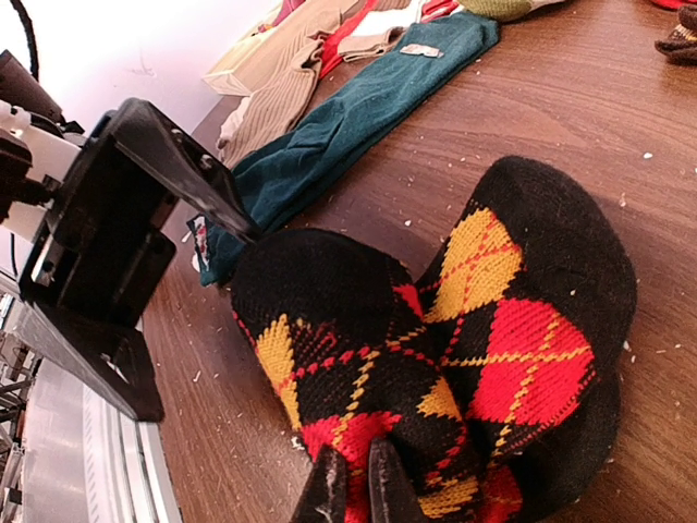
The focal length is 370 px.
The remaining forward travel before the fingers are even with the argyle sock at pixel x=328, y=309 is 2.0cm.
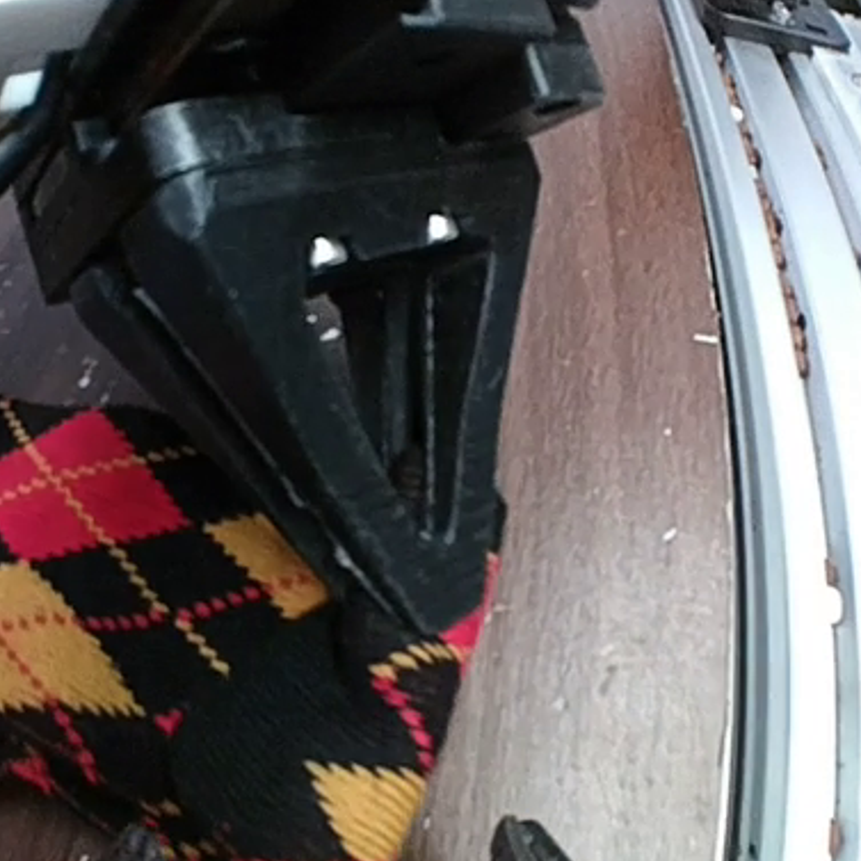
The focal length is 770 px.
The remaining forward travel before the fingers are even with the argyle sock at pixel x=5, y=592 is 4.9cm.
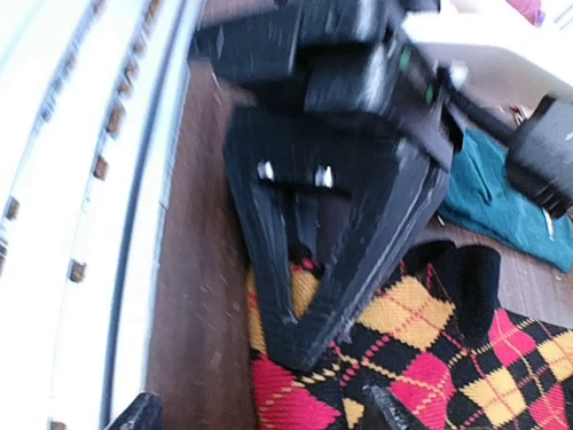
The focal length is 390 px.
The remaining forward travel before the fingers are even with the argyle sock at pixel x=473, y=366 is 5.4cm.
